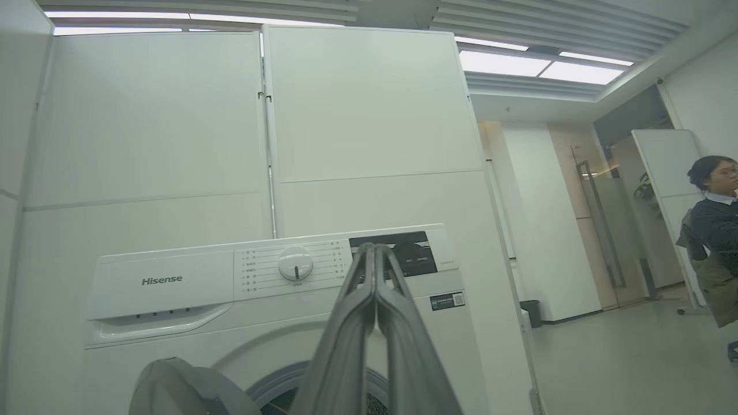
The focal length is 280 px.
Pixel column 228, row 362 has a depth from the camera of 35 centimeters.
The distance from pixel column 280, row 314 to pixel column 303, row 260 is 8 centimeters.
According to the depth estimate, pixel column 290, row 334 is 38 centimeters from the camera.
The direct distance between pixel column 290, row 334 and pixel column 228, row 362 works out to 8 centimeters.
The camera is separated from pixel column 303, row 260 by 40 centimeters.
